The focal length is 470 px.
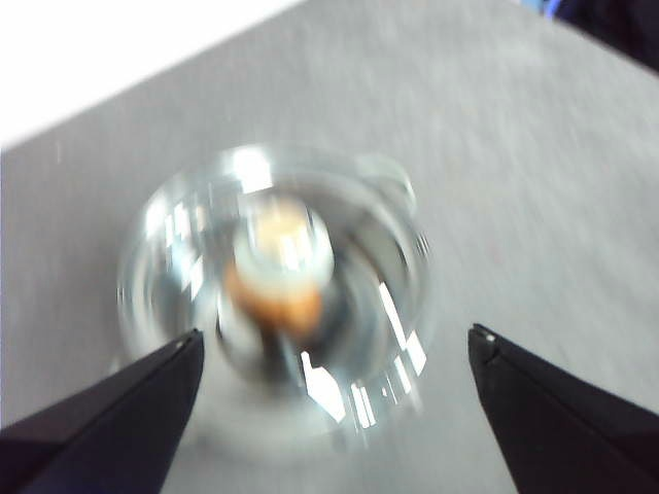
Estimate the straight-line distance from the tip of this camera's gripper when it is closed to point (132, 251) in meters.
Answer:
0.282

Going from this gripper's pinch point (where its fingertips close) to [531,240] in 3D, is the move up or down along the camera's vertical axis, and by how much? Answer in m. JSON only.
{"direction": "up", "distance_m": 0.036}

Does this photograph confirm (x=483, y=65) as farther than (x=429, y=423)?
Yes

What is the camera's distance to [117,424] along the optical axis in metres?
0.088

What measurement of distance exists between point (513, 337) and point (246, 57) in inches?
20.62

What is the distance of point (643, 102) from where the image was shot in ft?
2.245

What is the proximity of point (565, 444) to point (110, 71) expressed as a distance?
2.296 ft

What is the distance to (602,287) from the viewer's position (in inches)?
20.77

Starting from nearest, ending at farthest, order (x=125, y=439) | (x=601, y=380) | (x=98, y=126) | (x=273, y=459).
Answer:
(x=125, y=439) < (x=273, y=459) < (x=601, y=380) < (x=98, y=126)

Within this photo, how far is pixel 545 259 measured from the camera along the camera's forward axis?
0.541 metres

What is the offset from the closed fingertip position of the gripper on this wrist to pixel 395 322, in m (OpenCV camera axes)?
(0.045, 0.031, 0.226)

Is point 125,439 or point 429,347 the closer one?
point 125,439

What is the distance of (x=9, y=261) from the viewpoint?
1.646ft

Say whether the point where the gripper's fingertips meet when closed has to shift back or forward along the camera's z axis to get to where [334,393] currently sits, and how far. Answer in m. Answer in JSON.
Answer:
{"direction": "forward", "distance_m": 0.188}

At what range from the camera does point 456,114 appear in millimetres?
649

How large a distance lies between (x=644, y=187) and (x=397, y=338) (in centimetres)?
45.6

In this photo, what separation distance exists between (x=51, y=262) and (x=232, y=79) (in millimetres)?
334

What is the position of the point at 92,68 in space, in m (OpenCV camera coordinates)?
(-0.317, -0.232, 0.608)

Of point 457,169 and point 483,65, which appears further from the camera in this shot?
point 483,65

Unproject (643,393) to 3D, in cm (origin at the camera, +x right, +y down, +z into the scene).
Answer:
(30.7, 14.7, 47.1)

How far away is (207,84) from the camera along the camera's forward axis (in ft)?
2.127

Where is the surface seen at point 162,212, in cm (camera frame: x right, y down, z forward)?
(-14.3, -2.9, 38.4)

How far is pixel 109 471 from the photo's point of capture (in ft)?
0.282

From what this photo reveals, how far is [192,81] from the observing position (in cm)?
65.0

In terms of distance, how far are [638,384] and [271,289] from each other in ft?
1.296

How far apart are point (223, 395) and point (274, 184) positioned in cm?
19.1

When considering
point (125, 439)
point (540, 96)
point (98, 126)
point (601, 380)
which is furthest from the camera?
point (540, 96)
